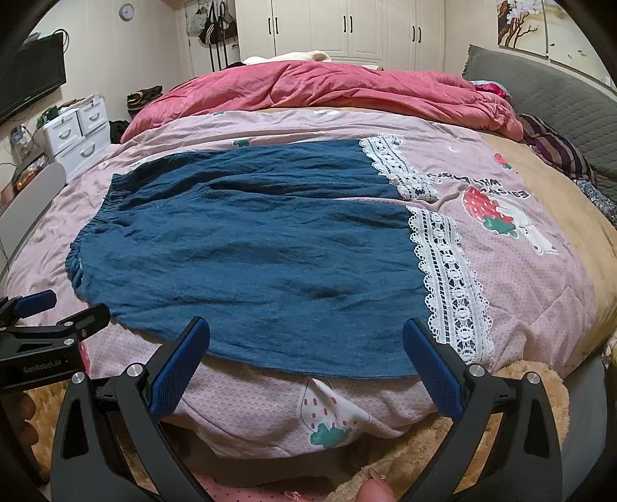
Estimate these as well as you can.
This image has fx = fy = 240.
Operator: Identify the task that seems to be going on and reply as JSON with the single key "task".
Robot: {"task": "folding or spreading out a blue garment on the bed"}
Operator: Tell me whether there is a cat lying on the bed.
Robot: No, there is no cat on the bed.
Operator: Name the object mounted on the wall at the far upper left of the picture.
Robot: a black flat screen
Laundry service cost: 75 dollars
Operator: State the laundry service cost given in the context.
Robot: 75 dollars
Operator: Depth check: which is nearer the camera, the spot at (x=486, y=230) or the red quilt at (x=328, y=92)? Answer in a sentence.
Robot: The spot at (x=486, y=230) is nearer the lens.
